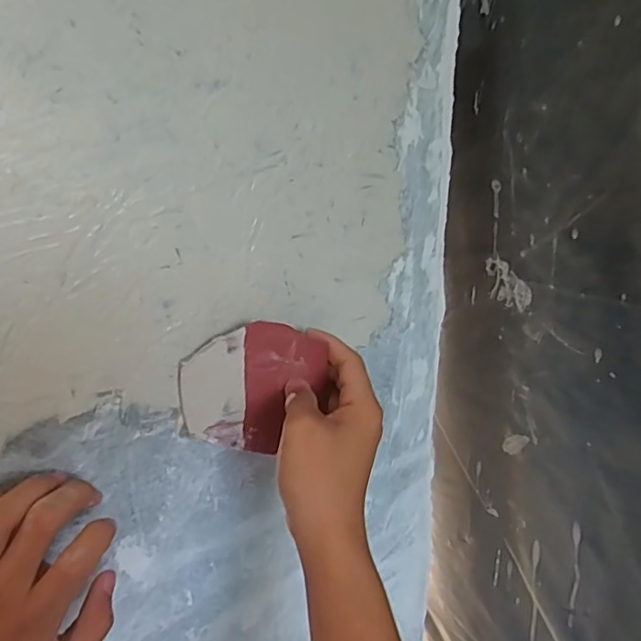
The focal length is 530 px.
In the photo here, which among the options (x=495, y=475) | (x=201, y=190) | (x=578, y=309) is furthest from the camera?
(x=495, y=475)

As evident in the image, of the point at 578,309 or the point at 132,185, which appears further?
the point at 578,309

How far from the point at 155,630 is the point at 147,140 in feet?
1.132

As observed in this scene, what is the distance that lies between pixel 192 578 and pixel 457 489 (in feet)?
1.159

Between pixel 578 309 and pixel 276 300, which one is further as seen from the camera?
pixel 578 309

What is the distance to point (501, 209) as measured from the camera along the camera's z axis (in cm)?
47.2

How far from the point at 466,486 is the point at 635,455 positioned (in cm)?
21.8

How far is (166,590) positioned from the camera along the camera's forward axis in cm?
38.7

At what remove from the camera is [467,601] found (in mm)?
688

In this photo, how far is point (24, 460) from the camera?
0.306 m

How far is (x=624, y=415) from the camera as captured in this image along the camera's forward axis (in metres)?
0.440

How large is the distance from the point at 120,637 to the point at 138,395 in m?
0.183

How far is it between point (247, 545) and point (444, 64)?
0.413 m

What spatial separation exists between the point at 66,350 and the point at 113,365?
29mm

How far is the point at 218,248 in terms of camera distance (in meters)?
0.346

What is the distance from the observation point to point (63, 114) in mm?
278

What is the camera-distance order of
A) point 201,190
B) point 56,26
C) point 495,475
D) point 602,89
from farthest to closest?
point 495,475 > point 602,89 > point 201,190 > point 56,26

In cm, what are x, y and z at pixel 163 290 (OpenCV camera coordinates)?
(-9.9, -1.9, 33.2)

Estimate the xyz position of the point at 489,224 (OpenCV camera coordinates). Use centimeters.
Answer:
(15.7, -8.9, 48.7)

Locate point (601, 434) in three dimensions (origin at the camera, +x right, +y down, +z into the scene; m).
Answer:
(0.247, 0.101, 0.463)

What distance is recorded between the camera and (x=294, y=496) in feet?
1.005

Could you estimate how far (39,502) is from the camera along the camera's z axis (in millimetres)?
278

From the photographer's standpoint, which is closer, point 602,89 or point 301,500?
point 301,500
